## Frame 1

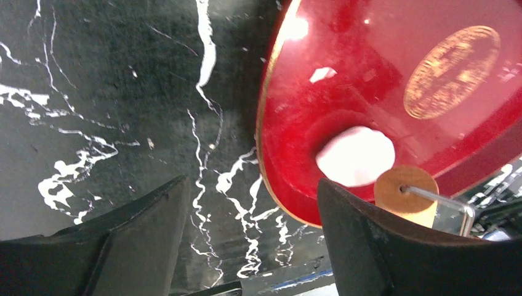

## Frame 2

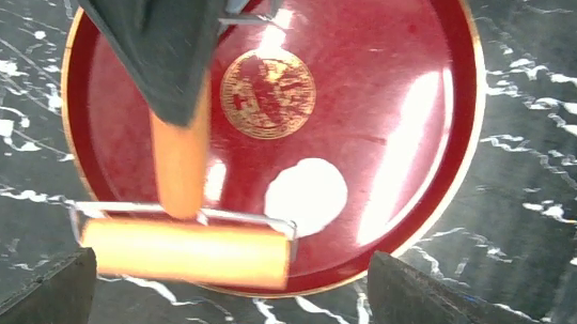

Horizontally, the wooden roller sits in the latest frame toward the left.
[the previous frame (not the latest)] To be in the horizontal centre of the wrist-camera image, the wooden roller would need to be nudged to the left.
